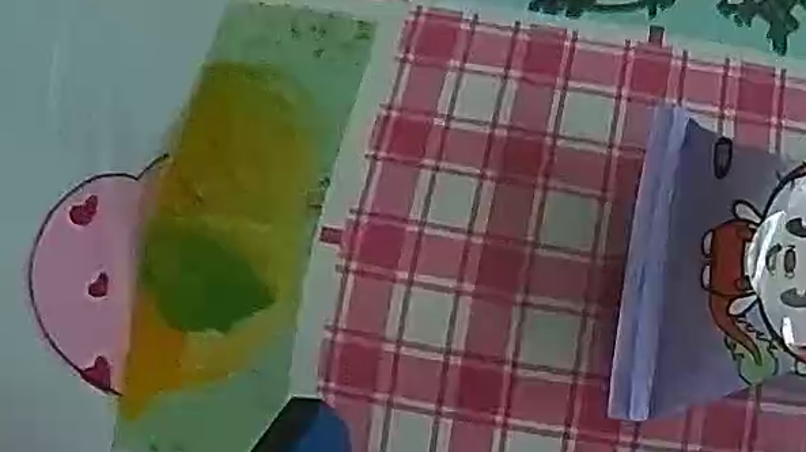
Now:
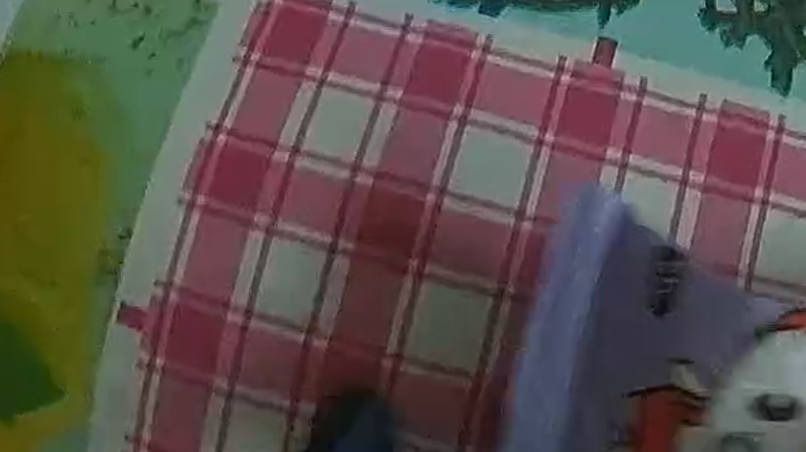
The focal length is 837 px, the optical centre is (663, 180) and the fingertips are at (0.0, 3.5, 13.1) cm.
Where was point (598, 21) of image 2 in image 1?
[648, 16]
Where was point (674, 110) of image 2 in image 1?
[708, 70]
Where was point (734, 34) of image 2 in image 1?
[743, 17]
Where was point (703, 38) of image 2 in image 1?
[722, 22]
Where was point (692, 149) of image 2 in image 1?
[724, 94]
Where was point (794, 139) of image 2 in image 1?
[793, 83]
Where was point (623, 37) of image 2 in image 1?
[667, 25]
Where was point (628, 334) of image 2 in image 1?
[702, 192]
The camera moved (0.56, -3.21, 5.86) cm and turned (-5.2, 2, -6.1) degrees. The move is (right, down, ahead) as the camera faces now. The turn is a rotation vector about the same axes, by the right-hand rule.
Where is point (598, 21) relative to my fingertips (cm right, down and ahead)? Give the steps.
Same point in image 1: (648, 16)
Lens distortion: small
With the camera's turn undone = (648, 16) rotated by (5.2, -2, 6.1) degrees = (640, -67)
Parallax in y = -67 - 21 = -88 px
Pixels from centre = -67 - 180 = -247 px
Depth = (focal length * move down - pixels from centre * move ahead) / parallax = (837 * (-3.21) - (-247) * 5.86) / (-88) = (-2686.77 - (-1447.42)) / (-88) = -1239.35 / (-88) = 14.1 cm
Right of the camera = (x - centre x) * depth / focal length = (598 - 663) * 14.1 / 837 = -1.1 cm
Down from the camera = (y - centre y) * depth / focal length = (21 - 180) * 14.1 / 837 = -2.7 cm
From the fingertips = (right, down, depth) - fingertips = (-1.1, -2.7, 14.1) - (0.0, 3.5, 13.1) = (-1.1, -6.2, 1.0) cm
Between the fingers? no
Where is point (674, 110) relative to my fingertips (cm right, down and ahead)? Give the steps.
Same point in image 1: (708, 70)
Lens distortion: small
With the camera's turn undone = (708, 70) rotated by (5.2, -2, 6.1) degrees = (695, -4)
Parallax in y = -4 - 110 = -114 px
Pixels from centre = -4 - 180 = -184 px
Depth = (focal length * move down - pixels from centre * move ahead) / parallax = (837 * (-3.21) - (-184) * 5.86) / (-114) = (-2686.77 - (-1078.24)) / (-114) = -1608.53 / (-114) = 14.1 cm
Right of the camera = (x - centre x) * depth / focal length = (674 - 663) * 14.1 / 837 = 0.2 cm
Down from the camera = (y - centre y) * depth / focal length = (110 - 180) * 14.1 / 837 = -1.2 cm
From the fingertips = (right, down, depth) - fingertips = (0.2, -1.2, 14.1) - (0.0, 3.5, 13.1) = (0.2, -4.7, 1.0) cm
Between the fingers? no
